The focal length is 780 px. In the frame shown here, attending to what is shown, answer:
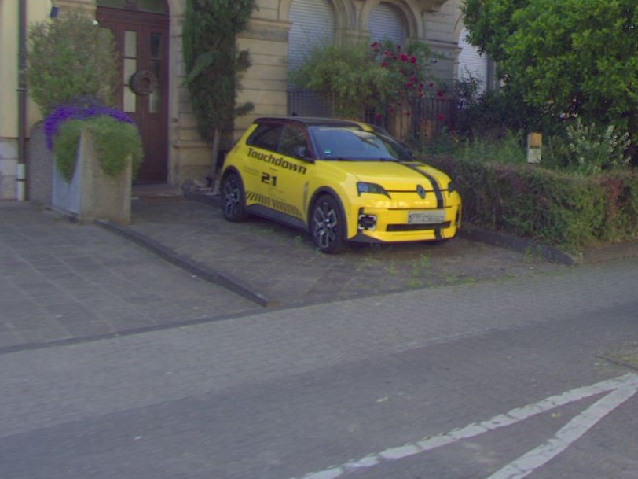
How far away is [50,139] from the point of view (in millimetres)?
10570

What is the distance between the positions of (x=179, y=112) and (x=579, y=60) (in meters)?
6.94

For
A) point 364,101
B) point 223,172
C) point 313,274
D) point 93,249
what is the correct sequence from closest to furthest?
point 313,274 < point 93,249 < point 223,172 < point 364,101

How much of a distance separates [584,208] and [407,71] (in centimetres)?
535

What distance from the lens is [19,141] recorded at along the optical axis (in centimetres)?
1219

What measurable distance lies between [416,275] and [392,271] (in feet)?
0.91

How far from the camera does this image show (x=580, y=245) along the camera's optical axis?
8.83 m

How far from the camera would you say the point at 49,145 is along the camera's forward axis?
10.6 m

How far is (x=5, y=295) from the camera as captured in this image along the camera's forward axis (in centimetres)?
690

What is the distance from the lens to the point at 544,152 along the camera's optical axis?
11.0 meters

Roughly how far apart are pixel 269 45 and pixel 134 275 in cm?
700

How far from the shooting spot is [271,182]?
33.4 feet

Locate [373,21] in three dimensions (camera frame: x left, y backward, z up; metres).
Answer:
(-1.09, -15.30, 4.18)

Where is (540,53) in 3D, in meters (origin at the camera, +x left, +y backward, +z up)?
(-3.17, -10.66, 2.54)

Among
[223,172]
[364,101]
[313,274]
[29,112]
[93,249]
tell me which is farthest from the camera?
[364,101]

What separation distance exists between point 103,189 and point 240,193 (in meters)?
1.75

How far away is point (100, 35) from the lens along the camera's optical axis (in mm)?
11597

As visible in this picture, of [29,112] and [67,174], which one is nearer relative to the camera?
[67,174]

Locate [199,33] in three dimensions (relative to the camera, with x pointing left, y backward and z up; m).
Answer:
(1.92, -12.86, 3.24)

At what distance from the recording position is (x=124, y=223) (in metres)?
10.7

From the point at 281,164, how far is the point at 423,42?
680cm

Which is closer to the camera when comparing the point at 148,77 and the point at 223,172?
the point at 223,172

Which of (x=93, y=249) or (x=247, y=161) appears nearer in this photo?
(x=93, y=249)
